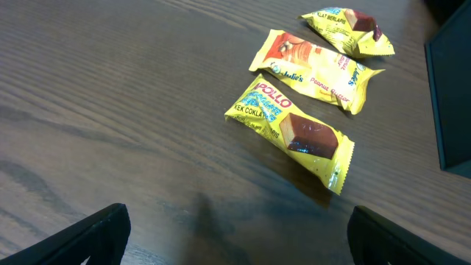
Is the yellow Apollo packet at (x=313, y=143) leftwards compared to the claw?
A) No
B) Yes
A) No
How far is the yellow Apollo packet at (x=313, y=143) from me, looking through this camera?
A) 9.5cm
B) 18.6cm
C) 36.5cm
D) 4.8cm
B) 18.6cm
